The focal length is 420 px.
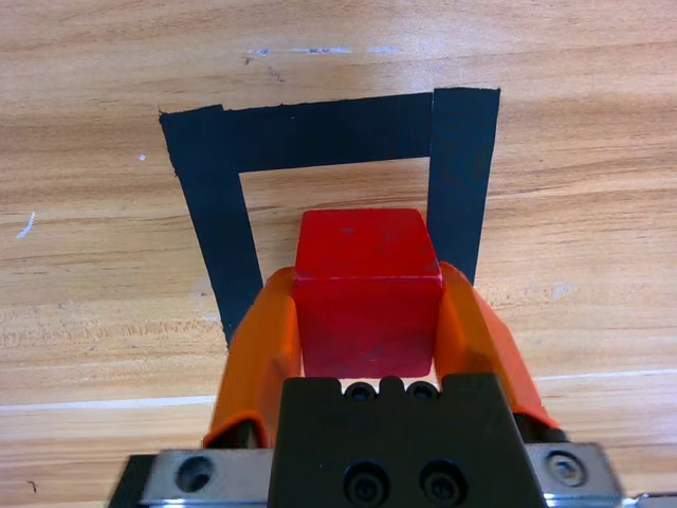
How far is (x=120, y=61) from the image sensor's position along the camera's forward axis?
0.117 metres

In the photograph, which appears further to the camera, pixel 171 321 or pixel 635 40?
pixel 171 321

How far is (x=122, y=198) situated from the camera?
0.459 ft

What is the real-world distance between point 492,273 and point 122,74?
140mm

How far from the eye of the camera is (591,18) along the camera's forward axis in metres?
0.112

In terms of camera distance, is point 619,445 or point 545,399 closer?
point 545,399

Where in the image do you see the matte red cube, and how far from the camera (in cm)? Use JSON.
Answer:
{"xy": [365, 291], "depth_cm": 11.0}

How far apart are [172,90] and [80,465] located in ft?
0.712

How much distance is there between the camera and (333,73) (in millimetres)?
119

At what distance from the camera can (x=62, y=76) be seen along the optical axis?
0.119m

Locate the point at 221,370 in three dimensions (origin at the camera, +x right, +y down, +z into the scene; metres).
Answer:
(-0.052, 0.051, 0.187)

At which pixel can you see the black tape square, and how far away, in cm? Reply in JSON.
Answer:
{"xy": [318, 131], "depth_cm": 12.8}

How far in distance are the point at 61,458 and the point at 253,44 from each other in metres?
0.238

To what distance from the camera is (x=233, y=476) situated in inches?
2.80

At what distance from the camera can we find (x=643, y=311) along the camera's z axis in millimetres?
170

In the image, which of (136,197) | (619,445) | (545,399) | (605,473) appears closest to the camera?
(605,473)

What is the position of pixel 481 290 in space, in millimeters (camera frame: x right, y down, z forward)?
(57, 13, 163)

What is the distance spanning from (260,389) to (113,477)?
210 mm

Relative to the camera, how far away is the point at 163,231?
0.147 m
